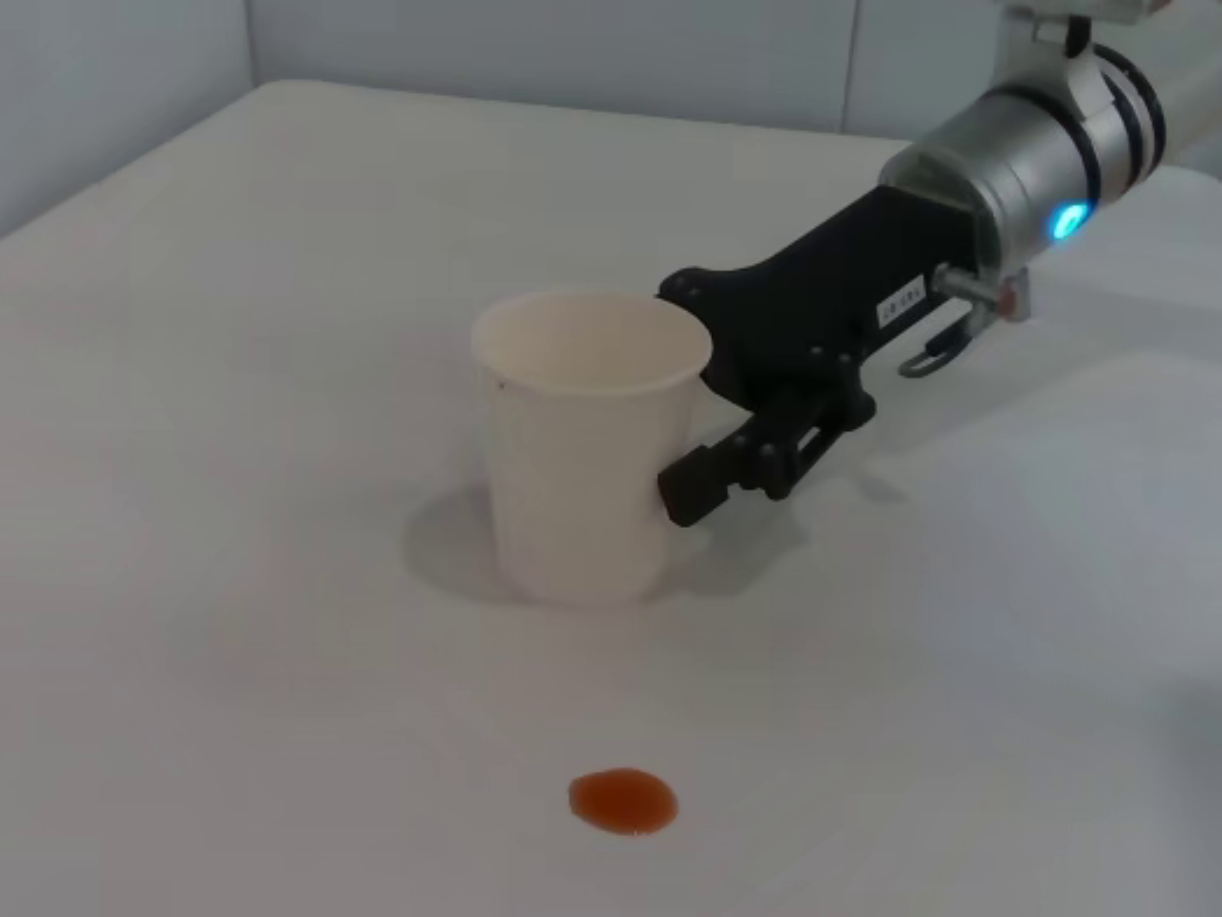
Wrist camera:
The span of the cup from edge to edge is 2.4 inches.
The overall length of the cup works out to 3.9 inches.
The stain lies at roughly 14.4 inches from the camera.
